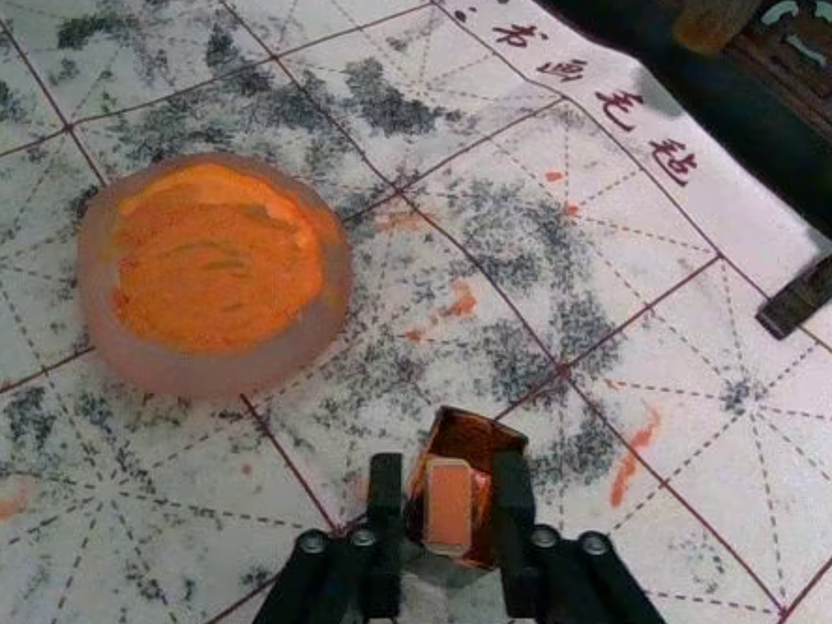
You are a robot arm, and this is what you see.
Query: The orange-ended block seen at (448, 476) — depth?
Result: 6.0 in
